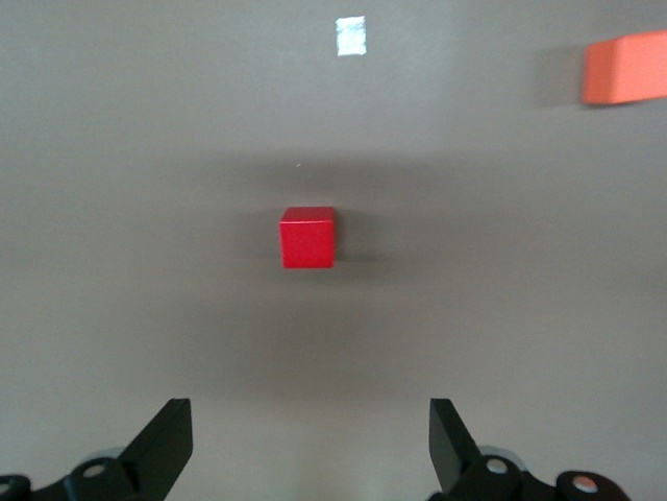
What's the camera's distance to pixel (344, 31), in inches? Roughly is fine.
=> 14
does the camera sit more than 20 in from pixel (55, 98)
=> No
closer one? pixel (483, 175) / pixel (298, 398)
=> pixel (483, 175)
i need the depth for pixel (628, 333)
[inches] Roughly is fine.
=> 18
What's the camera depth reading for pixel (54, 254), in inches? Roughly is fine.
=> 18
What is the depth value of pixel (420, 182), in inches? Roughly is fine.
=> 16
